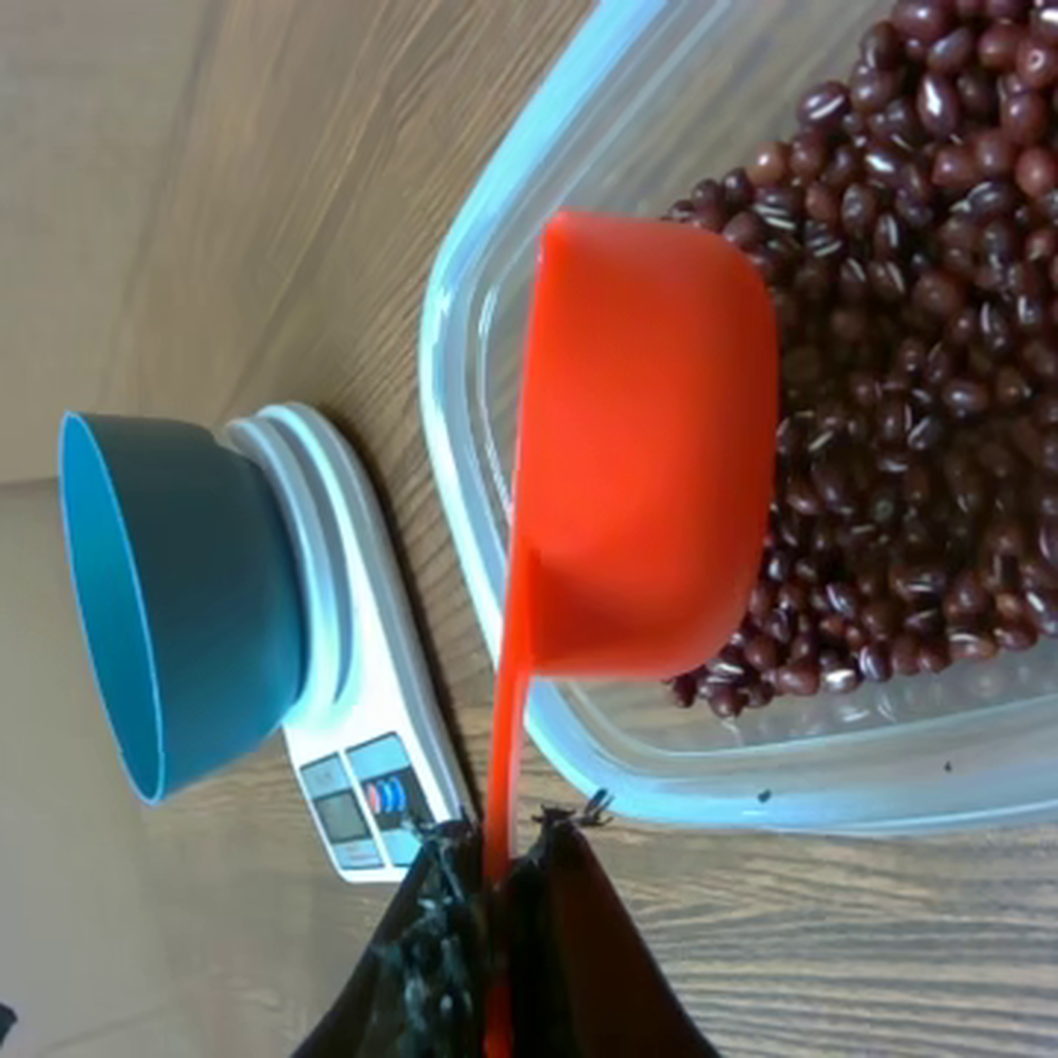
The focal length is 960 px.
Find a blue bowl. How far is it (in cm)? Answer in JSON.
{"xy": [192, 612], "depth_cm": 34.0}
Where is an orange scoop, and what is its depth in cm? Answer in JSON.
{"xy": [648, 383], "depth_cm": 9.9}
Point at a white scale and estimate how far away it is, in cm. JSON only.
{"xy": [368, 736], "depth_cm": 39.7}
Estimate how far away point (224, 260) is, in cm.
52.3
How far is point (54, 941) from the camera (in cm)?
103.6
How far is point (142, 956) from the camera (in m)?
1.075
